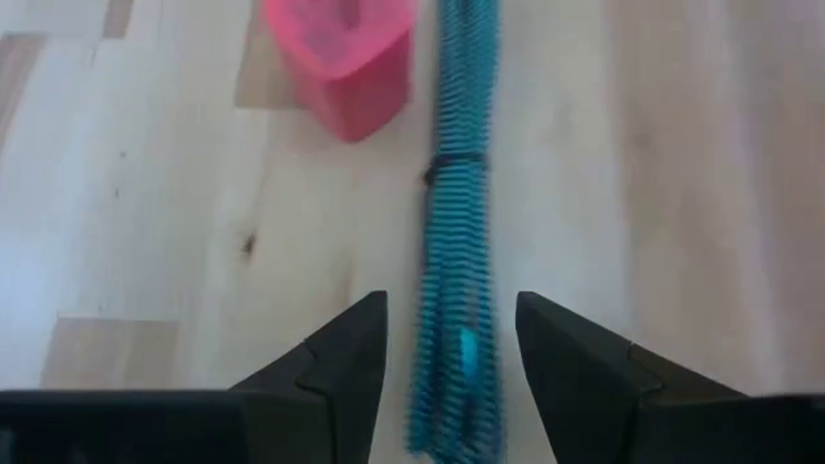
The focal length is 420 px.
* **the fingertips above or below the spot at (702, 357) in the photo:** Above.
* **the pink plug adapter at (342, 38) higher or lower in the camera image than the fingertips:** Higher.
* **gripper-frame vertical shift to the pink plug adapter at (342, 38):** Up: 6.6 cm.
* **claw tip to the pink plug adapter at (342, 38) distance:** 7.6 cm.
